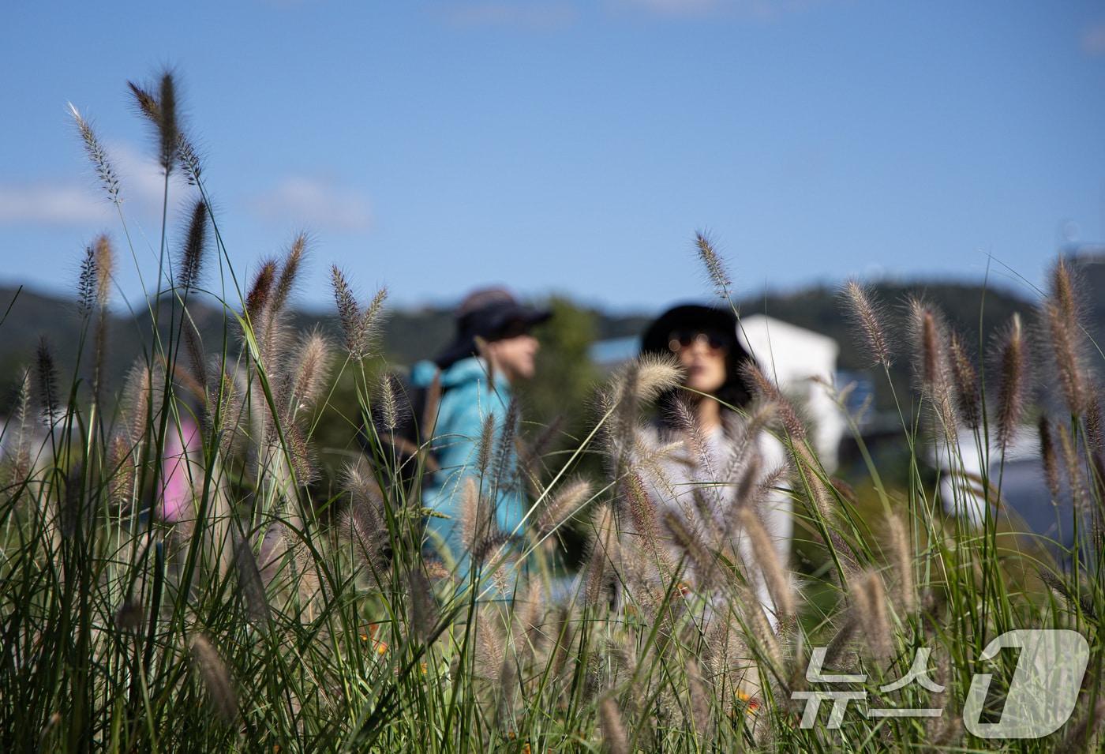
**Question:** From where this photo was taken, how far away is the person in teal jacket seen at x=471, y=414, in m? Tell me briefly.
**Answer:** About 4.10 metres.

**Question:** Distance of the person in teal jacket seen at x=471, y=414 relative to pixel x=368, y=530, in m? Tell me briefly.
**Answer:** Straight line: 1.85 metres.

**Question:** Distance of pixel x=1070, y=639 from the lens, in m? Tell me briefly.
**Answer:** Roughly 2.08 metres from the viewpoint.

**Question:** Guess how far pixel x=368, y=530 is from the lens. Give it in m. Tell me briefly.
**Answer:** That's 2.26 metres.

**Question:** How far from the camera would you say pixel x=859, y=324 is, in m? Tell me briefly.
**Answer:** Approximately 2.34 metres.

